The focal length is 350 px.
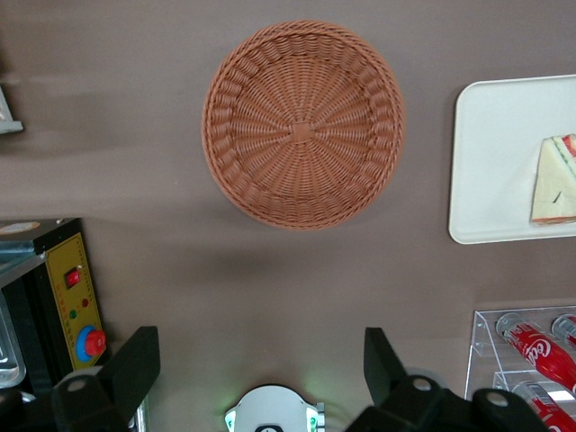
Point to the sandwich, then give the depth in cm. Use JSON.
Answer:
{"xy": [553, 180], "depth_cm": 55.0}

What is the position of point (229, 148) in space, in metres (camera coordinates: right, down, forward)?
(-0.096, -0.112, 0.544)

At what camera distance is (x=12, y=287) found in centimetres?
48.1

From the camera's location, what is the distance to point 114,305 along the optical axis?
0.637 metres

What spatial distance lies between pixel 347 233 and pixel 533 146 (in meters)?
0.335

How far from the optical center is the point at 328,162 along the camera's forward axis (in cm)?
55.9

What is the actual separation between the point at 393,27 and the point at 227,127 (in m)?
0.290

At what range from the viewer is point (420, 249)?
618 millimetres

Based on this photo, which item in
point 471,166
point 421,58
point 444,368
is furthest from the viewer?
point 444,368

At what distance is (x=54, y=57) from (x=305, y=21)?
1.244 feet

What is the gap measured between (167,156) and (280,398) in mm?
480

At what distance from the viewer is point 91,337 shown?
0.586 metres

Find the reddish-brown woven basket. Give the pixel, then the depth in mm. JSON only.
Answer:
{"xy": [303, 124], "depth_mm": 539}

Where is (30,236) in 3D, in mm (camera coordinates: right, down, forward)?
(-372, 22, 495)

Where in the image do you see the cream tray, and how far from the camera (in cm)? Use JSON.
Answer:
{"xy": [490, 162], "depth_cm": 57.6}

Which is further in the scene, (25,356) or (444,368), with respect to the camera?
(444,368)

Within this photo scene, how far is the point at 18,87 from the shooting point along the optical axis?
0.531 metres

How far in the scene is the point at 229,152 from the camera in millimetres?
543

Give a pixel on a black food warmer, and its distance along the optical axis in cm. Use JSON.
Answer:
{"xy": [54, 297], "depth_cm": 50.9}

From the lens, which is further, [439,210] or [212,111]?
[439,210]

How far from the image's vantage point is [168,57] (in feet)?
1.715
